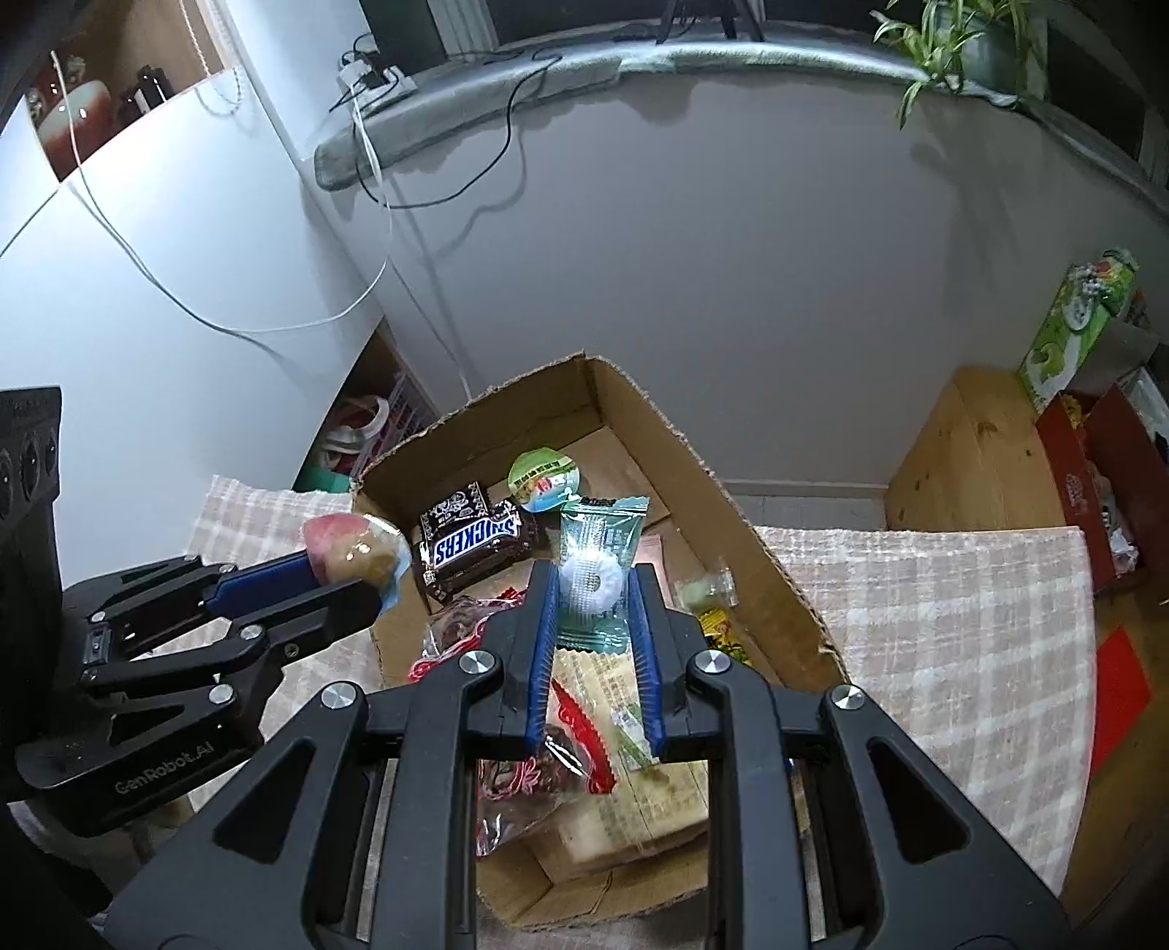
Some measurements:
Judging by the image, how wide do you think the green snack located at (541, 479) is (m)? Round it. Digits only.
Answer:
0.04
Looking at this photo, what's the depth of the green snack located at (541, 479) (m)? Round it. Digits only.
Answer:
0.25
